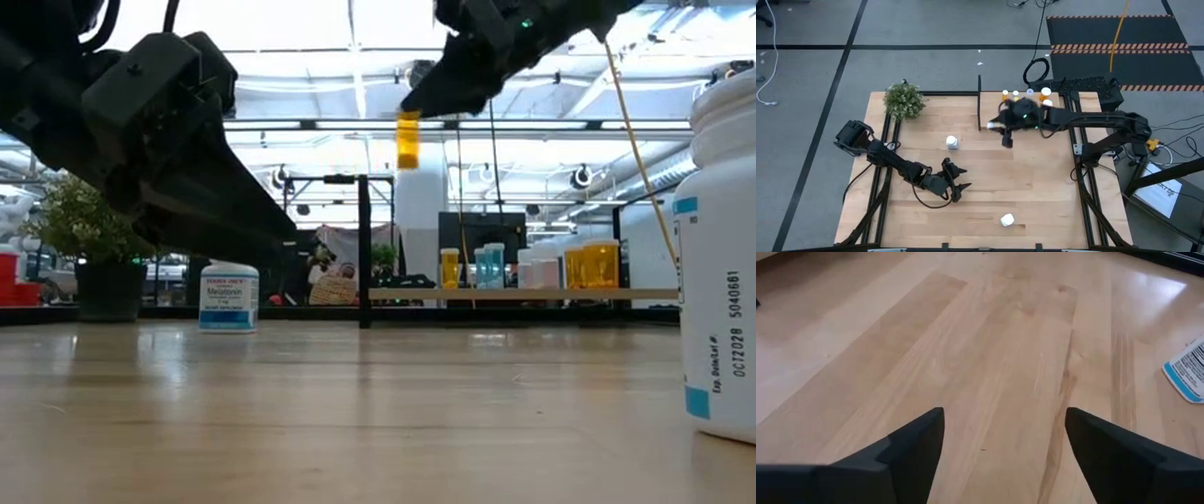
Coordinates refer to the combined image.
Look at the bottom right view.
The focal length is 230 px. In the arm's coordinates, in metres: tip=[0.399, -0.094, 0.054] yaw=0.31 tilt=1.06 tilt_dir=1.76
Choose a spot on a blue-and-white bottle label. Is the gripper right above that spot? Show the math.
Blue-and-white bottle label: pixel (1186, 372)
Going straight down, the gripper lands at: (979, 463)
Offset right in the image ≈ 0.195 m
Offset up in the image ≈ 0.088 m
Image right, in the arm's axes = (cos(yaw), sin(yaw)) = (cos(0.31), sin(0.31)) = (0.952, 0.305)
Image up, in the arm's axes = (-sin(yaw), cos(yaw)) = (-0.305, 0.952)
Move = offset right · image right + offset up · image up = 0.195 · (0.952, 0.305) + 0.088 · (-0.305, 0.952) = (0.159, 0.143) m
Target = tip + move = (0.399, -0.094) + (0.159, 0.143) = (0.558, 0.049) m
Distance to move = √(0.159² + 0.143²) = 0.214 m
Lined up (within 0.02 m)? 0.214 ≥ 0.02, so no
